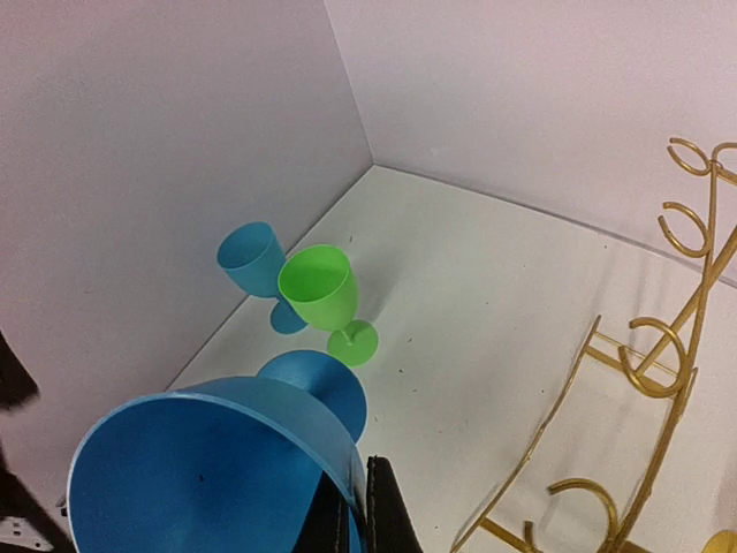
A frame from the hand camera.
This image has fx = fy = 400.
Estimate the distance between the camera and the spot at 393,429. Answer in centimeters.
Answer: 47.0 centimeters
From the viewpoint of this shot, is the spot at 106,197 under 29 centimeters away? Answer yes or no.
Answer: no
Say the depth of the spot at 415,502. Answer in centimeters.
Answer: 40.5 centimeters
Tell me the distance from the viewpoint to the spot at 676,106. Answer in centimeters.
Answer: 35.7 centimeters
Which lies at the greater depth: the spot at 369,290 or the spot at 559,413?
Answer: the spot at 369,290
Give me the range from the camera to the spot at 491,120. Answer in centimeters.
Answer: 57.2 centimeters
